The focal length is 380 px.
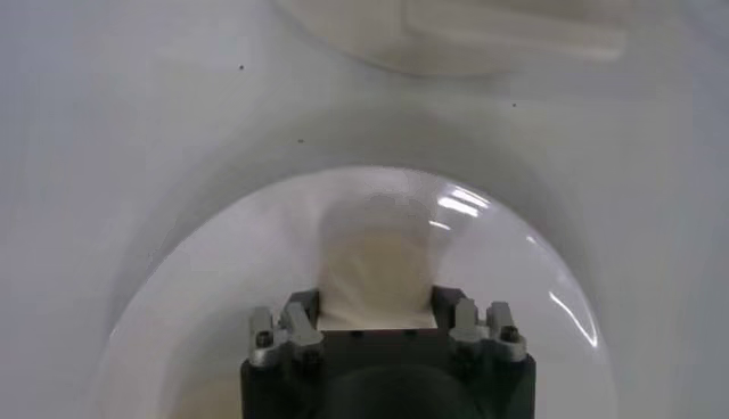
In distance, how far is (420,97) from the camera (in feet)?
0.850

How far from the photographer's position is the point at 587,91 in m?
0.277

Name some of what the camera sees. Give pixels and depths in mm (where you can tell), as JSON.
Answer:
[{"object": "bun", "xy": [376, 262]}, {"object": "plate", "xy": [228, 262], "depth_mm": 220}]

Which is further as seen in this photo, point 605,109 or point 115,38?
point 605,109

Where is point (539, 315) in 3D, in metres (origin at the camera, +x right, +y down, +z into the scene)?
(0.114, 0.066, 0.247)

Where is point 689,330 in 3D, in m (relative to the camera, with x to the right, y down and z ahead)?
(0.245, 0.087, 0.282)

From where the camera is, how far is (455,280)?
247 mm

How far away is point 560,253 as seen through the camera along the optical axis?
26.9 cm

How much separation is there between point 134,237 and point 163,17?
140mm

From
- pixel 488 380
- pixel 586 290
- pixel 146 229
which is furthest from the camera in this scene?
pixel 586 290

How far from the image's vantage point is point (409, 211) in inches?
9.24

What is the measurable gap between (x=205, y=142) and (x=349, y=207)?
10.1 centimetres

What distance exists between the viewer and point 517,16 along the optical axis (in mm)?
271

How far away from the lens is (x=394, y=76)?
0.257 metres

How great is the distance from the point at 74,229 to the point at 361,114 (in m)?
0.192

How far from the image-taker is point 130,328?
0.206 m

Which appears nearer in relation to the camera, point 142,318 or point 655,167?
point 142,318

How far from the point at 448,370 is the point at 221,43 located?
0.233 metres
